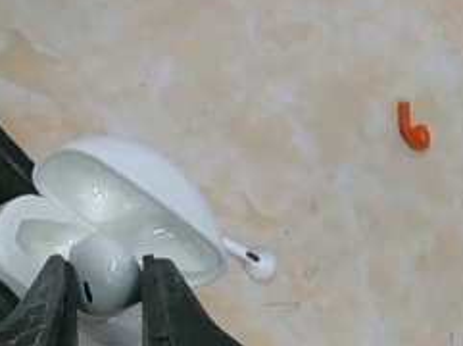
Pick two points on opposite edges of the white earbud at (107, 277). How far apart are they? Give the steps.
Real size: about 1.7 cm
Edges: (97, 232), (115, 313)
Size in pixels = sqrt((115 - 97)^2 + (313 - 232)^2) = 83 px
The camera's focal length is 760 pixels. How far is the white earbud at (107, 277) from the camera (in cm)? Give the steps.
Depth = focal length * real size / size in pixels = 760 * 1.7 / 83 = 15.6 cm
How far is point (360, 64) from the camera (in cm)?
46.7
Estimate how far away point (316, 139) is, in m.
0.437
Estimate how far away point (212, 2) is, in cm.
44.9
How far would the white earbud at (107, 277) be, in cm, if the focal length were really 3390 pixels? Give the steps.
Depth = focal length * real size / size in pixels = 3390 * 1.7 / 83 = 69.4 cm
